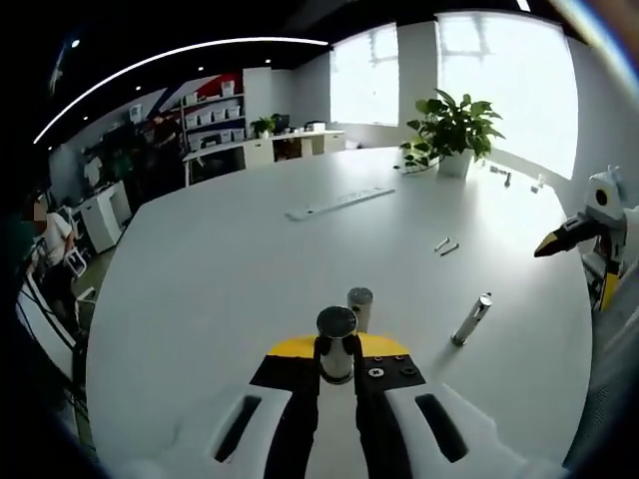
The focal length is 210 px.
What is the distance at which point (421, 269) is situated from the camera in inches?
10.79

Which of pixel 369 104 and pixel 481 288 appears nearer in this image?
pixel 481 288

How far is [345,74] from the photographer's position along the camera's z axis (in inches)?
120.25

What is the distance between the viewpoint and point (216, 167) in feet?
11.025

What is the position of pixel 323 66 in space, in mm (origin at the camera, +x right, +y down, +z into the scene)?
(-189, -3760, 3322)

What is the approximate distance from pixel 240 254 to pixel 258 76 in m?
5.606

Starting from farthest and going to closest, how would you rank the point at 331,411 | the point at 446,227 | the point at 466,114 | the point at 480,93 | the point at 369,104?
the point at 369,104
the point at 480,93
the point at 466,114
the point at 446,227
the point at 331,411

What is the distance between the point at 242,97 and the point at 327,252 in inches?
209.20

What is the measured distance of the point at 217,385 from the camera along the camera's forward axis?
0.139m

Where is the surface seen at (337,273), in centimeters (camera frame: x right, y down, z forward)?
(0.7, 3.9, 27.2)

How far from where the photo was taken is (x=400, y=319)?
0.681 ft

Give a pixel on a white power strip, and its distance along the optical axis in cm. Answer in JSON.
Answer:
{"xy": [339, 202], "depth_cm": 47.2}

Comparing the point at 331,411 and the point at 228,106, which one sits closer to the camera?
the point at 331,411

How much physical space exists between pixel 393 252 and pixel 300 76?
18.536 feet

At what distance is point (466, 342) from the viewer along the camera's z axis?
172 mm

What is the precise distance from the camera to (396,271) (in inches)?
10.71

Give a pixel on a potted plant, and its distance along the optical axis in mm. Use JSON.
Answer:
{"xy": [454, 130], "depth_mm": 610}

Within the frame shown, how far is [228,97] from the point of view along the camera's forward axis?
3.497m

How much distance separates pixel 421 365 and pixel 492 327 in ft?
0.350
